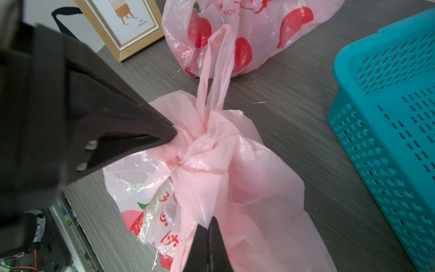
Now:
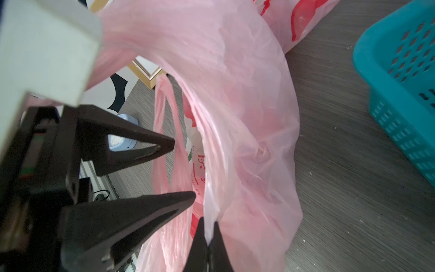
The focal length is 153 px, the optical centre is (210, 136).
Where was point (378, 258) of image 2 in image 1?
[325, 240]
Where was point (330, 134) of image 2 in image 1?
[297, 134]
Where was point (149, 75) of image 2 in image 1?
[120, 45]
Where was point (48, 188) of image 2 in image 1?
moved
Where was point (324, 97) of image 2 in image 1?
[295, 103]
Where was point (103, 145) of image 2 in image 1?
moved
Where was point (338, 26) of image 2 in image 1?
[310, 46]
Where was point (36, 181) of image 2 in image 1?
moved
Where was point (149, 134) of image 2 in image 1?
moved
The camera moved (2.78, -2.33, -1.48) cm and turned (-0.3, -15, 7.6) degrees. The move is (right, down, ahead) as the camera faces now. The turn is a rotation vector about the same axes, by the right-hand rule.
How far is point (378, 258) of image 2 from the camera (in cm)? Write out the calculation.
In image 1: (325, 240)
Lens distortion: small, but non-square pixels can throw off triangulation
Depth by eye ≈ 16.8 cm
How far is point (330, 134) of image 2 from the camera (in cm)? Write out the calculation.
In image 1: (297, 134)
Lens distortion: small
Without the rotation = (297, 134) rotated by (0.3, 15, -7.6) degrees = (359, 116)
Shift in x = 359 - 330 = 29 px
Pixels from centre = 359 - 210 = 149 px
Depth = (focal length · move right - pixels from centre · move ahead) / shift = (153 · 2.78 - 149 · (-1.48)) / 29 = (425.34 - (-220.52)) / 29 = 645.86 / 29 = 22.3 cm
